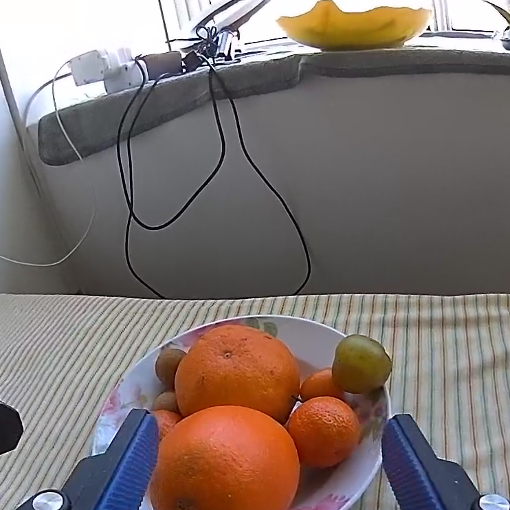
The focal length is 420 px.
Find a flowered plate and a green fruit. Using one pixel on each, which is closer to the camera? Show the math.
Flowered plate: at (326, 493), depth ~ 19.7 cm
Green fruit: at (361, 362), depth ~ 22.4 cm
Depths: 19.7 < 22.4
Closer: flowered plate
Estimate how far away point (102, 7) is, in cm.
66.9
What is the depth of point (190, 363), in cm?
23.6
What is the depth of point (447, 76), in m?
0.38
